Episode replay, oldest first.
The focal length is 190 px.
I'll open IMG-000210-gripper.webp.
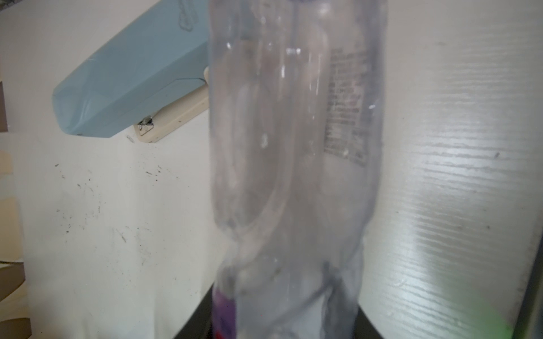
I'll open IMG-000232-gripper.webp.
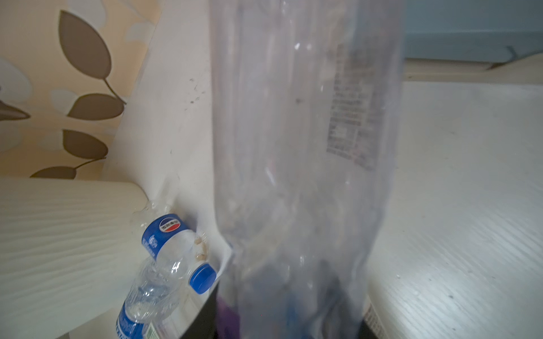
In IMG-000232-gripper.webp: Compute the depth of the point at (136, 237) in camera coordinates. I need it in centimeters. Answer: About 33.2 cm
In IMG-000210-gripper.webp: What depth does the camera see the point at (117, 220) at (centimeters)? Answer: About 24.8 cm
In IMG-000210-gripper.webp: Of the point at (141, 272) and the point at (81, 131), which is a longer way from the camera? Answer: The point at (141, 272)
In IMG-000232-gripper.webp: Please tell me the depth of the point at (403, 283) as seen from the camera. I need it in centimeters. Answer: About 16.7 cm
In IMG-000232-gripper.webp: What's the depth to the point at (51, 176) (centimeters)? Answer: About 46.2 cm
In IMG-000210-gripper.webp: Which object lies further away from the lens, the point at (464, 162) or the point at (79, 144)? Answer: The point at (79, 144)
